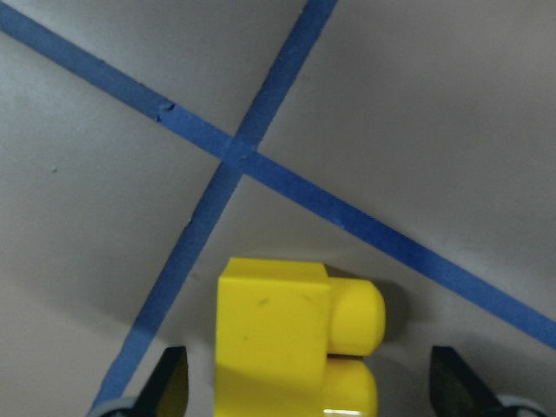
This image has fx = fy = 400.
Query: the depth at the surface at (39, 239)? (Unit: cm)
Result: It's roughly 16.5 cm from the lens.
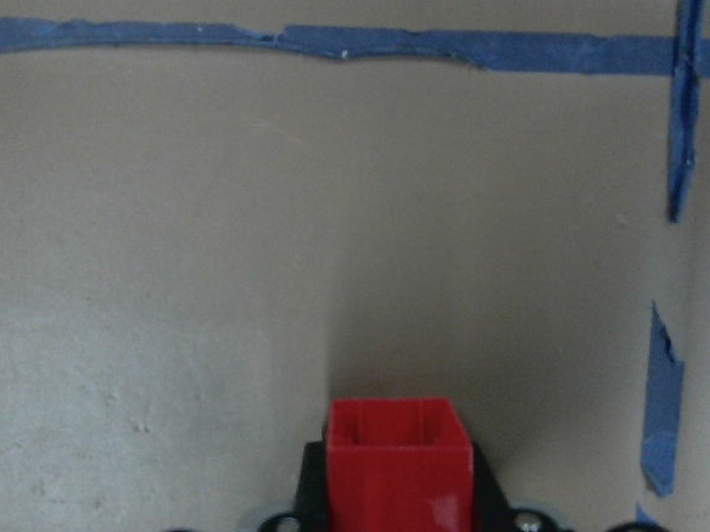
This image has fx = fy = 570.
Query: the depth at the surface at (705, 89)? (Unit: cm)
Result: It's roughly 15.1 cm from the lens.
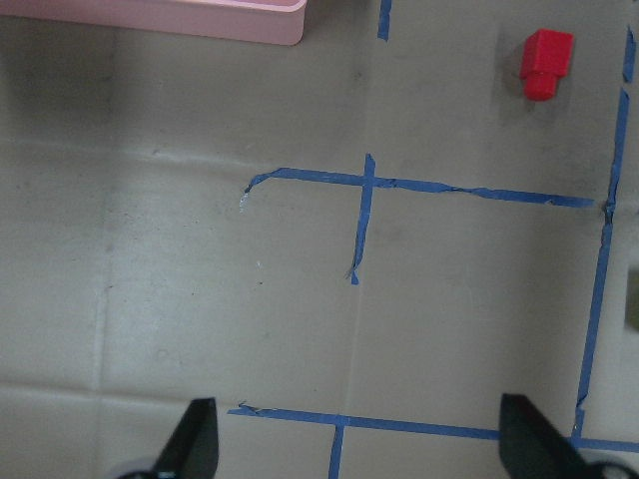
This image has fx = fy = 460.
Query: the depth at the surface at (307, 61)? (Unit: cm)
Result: It's roughly 44.2 cm from the lens.
